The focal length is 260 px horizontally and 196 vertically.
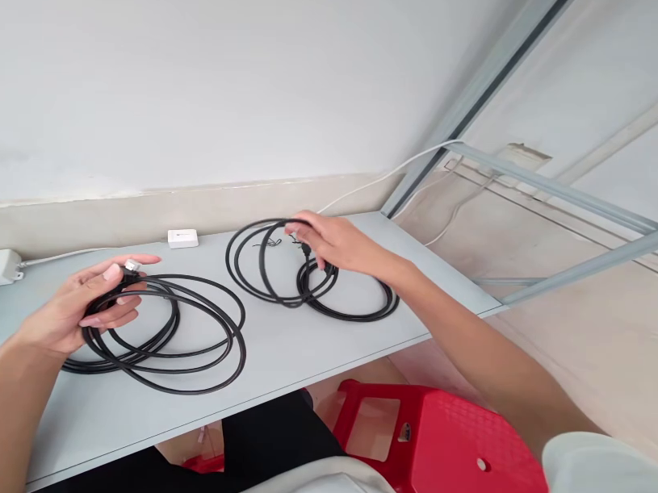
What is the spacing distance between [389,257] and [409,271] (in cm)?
3.2

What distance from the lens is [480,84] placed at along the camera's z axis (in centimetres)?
50.7

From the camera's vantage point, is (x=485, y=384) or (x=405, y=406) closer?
(x=485, y=384)

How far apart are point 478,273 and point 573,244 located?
0.685 feet

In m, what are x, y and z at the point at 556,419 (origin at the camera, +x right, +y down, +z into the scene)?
(0.228, 0.238, 0.304)

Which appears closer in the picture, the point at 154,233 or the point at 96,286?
the point at 96,286

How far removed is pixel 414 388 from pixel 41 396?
0.75 m

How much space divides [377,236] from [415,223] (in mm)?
210

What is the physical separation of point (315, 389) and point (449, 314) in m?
0.89

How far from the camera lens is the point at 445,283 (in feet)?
1.98

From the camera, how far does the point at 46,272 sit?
13.07 inches

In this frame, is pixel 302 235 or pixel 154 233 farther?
pixel 154 233

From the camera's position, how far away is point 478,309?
55.7 cm

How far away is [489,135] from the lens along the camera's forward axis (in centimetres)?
68.1

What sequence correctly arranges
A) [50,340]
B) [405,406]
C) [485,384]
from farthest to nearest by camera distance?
1. [405,406]
2. [485,384]
3. [50,340]

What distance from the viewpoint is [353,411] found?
784mm

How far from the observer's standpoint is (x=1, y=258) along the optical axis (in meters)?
0.30

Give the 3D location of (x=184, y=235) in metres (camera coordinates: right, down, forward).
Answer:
(-0.272, -0.030, 0.442)

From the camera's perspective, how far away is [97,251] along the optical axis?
0.39 metres

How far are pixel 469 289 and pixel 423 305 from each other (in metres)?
0.31

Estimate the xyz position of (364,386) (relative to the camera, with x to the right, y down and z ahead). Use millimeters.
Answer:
(107, 588, 813)

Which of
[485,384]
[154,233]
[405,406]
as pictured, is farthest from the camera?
[405,406]

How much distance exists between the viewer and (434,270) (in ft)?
2.05
